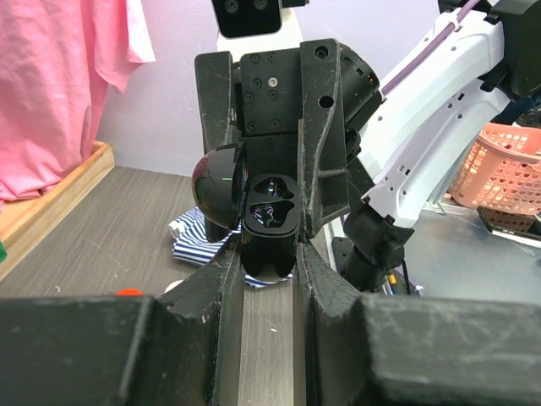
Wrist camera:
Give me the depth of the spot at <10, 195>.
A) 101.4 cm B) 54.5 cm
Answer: B
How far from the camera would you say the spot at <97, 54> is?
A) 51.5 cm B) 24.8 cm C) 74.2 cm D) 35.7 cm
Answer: A
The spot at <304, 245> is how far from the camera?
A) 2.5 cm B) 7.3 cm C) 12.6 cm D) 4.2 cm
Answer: C
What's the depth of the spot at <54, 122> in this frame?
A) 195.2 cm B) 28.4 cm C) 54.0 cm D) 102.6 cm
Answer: C
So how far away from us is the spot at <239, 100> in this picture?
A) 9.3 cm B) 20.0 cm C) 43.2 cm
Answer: B
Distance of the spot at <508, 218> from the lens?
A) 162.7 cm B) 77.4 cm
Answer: B
